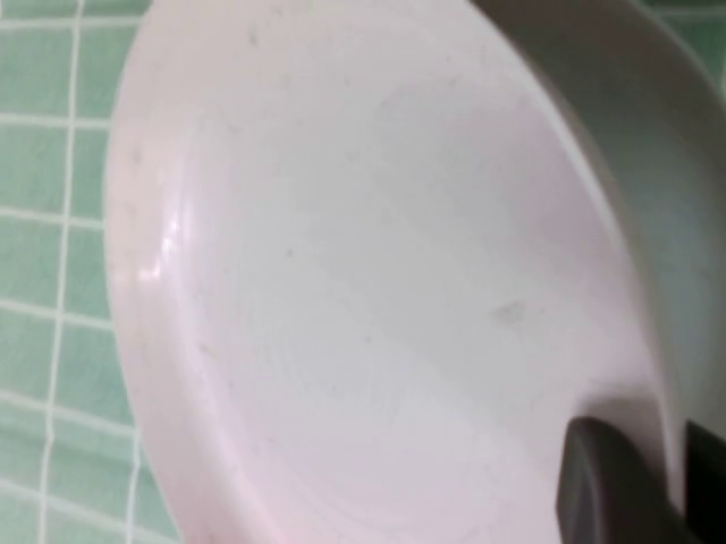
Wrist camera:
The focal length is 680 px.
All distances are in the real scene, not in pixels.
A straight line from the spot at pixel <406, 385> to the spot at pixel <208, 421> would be 82 millimeters long.
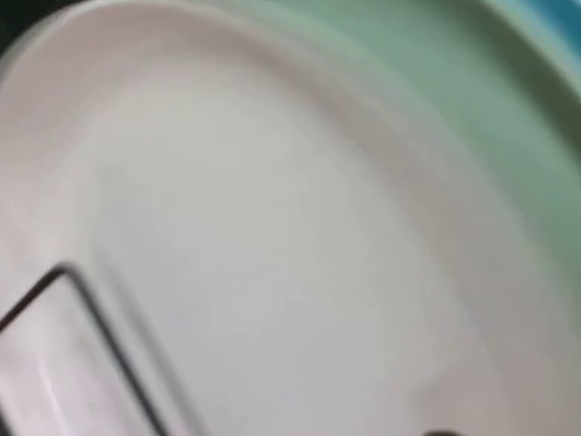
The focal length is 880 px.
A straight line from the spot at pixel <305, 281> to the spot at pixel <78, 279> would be 77 millimeters long.
